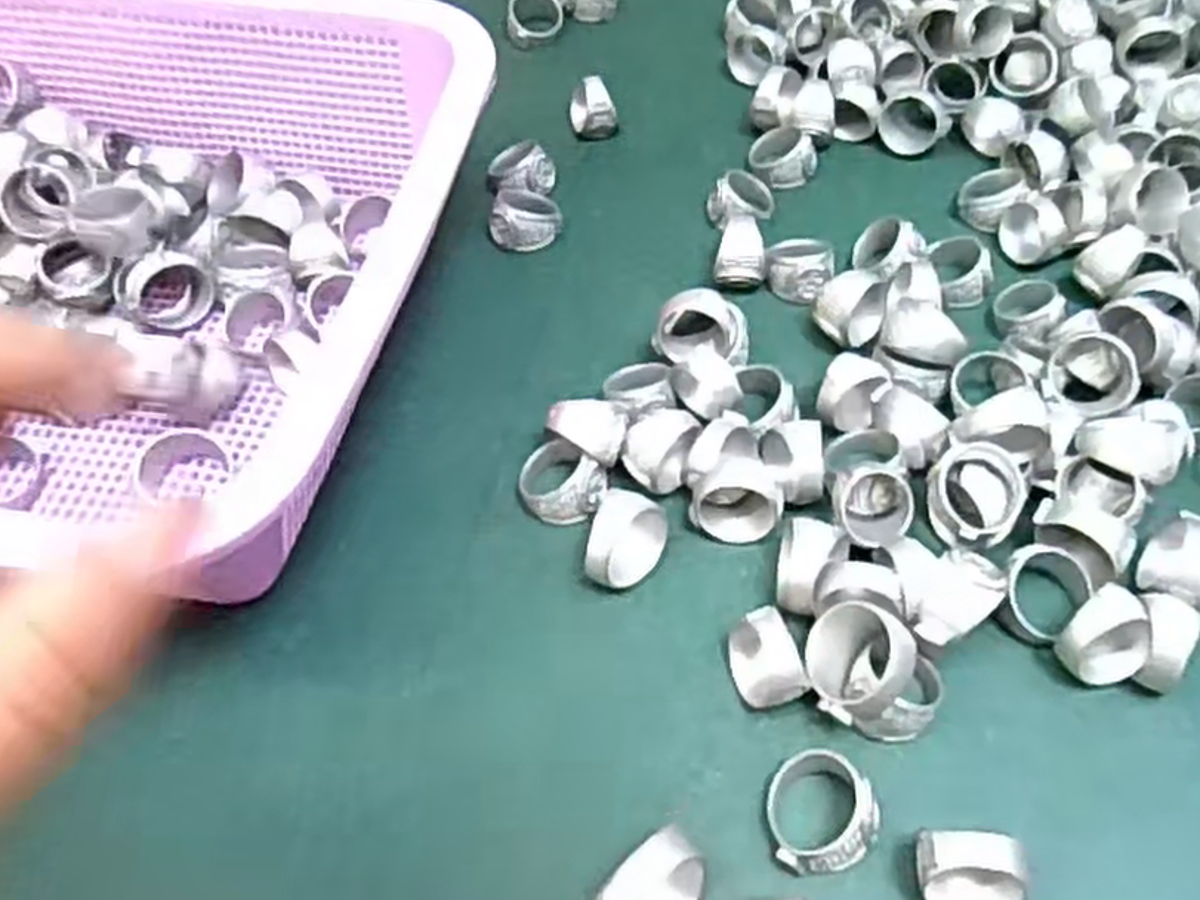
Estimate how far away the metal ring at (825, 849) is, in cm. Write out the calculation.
Edge pixels: (821, 748), (821, 874)
Actual size ≈ 3.1 cm
Size in the image = 874 - 748 = 126 px
Focal length ≈ 1070 px
Distance = focal length * actual size / size in the image = 1070 * 3.1 / 126 = 26.3 cm
